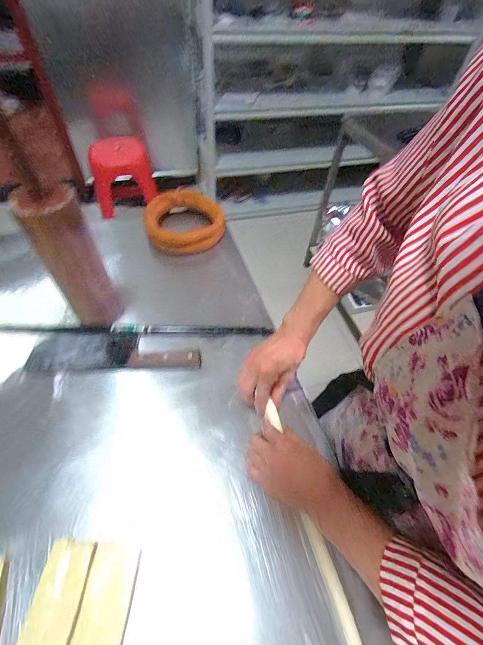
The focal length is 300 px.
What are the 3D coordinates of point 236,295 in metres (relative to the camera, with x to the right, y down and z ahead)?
(-0.010, -0.058, 0.645)

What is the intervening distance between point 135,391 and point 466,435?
1.440 feet

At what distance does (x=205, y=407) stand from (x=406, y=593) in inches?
12.56

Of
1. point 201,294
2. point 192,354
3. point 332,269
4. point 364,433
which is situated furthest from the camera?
point 201,294

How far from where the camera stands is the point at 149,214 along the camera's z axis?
73.3 centimetres

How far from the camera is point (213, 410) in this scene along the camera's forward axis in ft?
1.582

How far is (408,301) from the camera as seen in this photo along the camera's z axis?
0.723 feet

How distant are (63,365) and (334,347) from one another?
682 mm

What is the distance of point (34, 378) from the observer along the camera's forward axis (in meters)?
0.496

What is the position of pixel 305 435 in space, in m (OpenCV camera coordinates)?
(0.099, 0.174, 0.464)

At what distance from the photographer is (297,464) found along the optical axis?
37.2 cm

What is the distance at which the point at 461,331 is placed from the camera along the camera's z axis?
17.4 cm

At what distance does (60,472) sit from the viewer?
42.1 cm

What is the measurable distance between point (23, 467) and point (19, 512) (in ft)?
0.185

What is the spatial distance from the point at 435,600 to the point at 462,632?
21 millimetres

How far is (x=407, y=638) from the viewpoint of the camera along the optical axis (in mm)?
225

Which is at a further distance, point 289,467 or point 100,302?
point 100,302

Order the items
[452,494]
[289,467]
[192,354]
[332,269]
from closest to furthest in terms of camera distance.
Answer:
[452,494]
[289,467]
[332,269]
[192,354]

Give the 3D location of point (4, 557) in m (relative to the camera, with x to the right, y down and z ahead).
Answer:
(-0.282, 0.279, 0.359)

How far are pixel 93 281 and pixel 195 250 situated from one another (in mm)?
265

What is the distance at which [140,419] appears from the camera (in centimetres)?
46.3

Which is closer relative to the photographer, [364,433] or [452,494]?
[452,494]

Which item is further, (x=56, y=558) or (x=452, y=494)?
(x=56, y=558)
